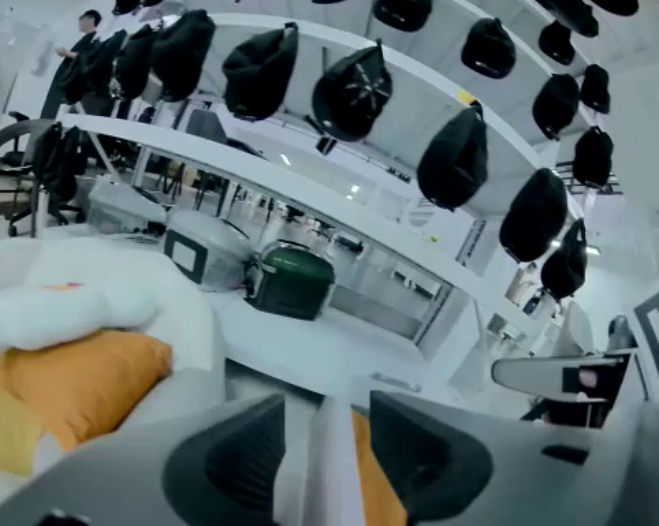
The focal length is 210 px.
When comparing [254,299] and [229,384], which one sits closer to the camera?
[229,384]

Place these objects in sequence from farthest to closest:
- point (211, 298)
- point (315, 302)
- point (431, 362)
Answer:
point (431, 362)
point (315, 302)
point (211, 298)

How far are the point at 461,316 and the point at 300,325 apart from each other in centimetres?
83.4

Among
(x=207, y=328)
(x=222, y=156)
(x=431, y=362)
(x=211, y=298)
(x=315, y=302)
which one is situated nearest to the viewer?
(x=207, y=328)

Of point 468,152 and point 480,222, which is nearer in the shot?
point 468,152

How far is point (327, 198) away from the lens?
1.431 feet

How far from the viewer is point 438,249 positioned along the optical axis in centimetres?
45.3

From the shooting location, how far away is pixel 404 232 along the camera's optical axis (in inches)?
17.58

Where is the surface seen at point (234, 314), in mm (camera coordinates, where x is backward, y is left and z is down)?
(-641, 320, 168)

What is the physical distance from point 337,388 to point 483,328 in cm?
67.4

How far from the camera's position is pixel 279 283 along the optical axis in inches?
28.48

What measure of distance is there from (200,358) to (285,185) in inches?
14.57

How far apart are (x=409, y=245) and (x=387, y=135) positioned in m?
0.625

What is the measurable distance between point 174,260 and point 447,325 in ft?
4.364

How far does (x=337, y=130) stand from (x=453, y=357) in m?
1.187

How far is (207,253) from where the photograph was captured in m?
0.654

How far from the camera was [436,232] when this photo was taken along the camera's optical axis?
3.236 meters

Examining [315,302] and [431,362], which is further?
[431,362]

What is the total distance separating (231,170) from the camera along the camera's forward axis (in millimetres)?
425

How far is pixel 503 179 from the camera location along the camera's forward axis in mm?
601

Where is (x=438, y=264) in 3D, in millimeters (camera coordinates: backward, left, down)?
(-456, -254, -2)

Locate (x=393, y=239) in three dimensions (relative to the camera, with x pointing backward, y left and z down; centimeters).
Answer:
(-44.7, -13.9, -5.3)

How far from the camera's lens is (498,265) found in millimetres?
917
